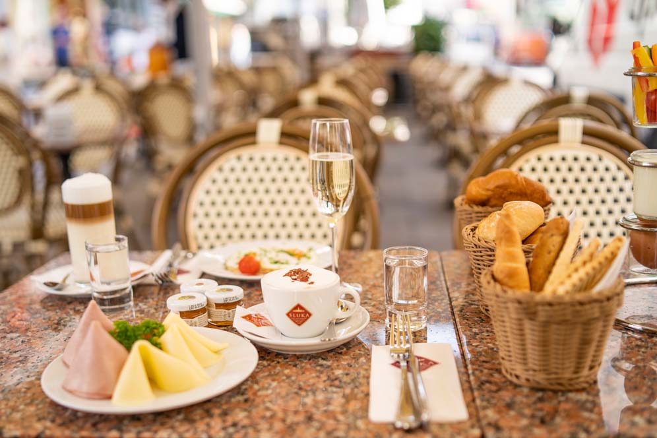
farther one between the champagne flute seen at column 332, row 173 and the wicker bread basket seen at column 551, row 334: The champagne flute.
further back: the white plate with salad seen at column 261, row 257 or the white oval plate seen at column 163, row 400: The white plate with salad.
real length of the champagne flute seen at column 332, row 173: 22 cm.
the white plate with salad seen at column 261, row 257 len: 20 cm.
the white oval plate seen at column 163, row 400 actual length: 22 cm.
